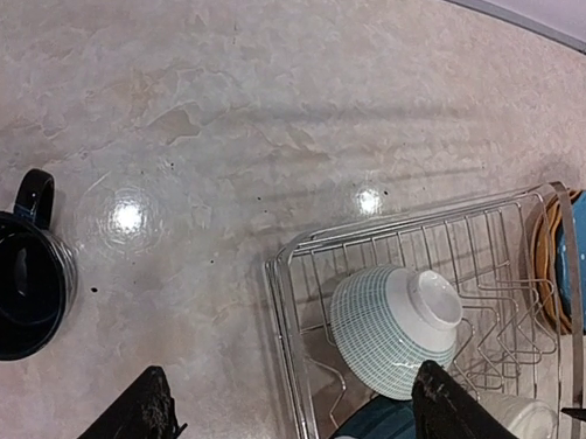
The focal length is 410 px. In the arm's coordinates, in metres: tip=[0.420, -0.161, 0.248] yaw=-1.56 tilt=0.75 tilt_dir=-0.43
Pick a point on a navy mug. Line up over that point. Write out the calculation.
Navy mug: at (2, 273)
Going straight down, the gripper lands at: (180, 303)
Gap right in the picture ≈ -0.144 m
Gap up in the picture ≈ 0.019 m
Picture right, in the arm's axes = (cos(yaw), sin(yaw)) = (cos(-1.56), sin(-1.56)) = (0.011, -1.000)
Picture up, in the arm's axes = (-sin(yaw), cos(yaw)) = (1.000, 0.011)
Move = gap right * picture right + gap up * picture up = -0.144 * (0.011, -1.000) + 0.019 * (1.000, 0.011) = (0.017, 0.144) m
New position = tip + move = (0.420, -0.161) + (0.017, 0.144) = (0.437, -0.017) m
Distance to move = sqrt(0.017^2 + 0.144^2) = 0.145 m
Lined up to begin with (within 0.02 m)? 0.145 >= 0.02, so no
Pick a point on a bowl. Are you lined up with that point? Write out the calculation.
Bowl: at (395, 314)
Going straight down, the gripper lands at: (180, 303)
Gap right in the picture ≈ 0.126 m
Gap up in the picture ≈ -0.005 m
Picture right, in the arm's axes = (cos(yaw), sin(yaw)) = (cos(-1.56), sin(-1.56)) = (0.011, -1.000)
Picture up, in the arm's axes = (-sin(yaw), cos(yaw)) = (1.000, 0.011)
Move = gap right * picture right + gap up * picture up = 0.126 * (0.011, -1.000) + (-0.005) * (1.000, 0.011) = (-0.004, -0.126) m
New position = tip + move = (0.420, -0.161) + (-0.004, -0.126) = (0.416, -0.287) m
Distance to move = sqrt((-0.004)^2 + (-0.126)^2) = 0.126 m
Lined up (within 0.02 m)? 0.126 >= 0.02, so no
